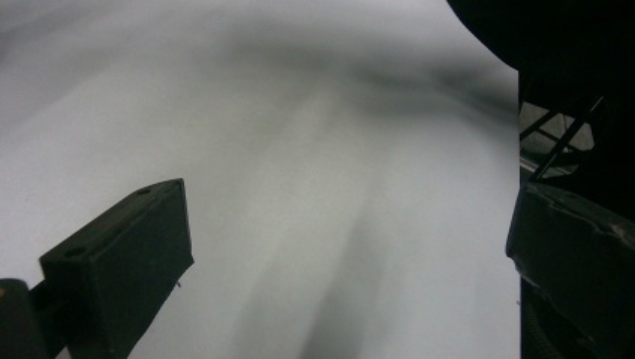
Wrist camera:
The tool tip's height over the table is 5.1 centimetres.
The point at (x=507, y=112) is 0.0 centimetres above the table.
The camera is 14.3 centimetres above the table.
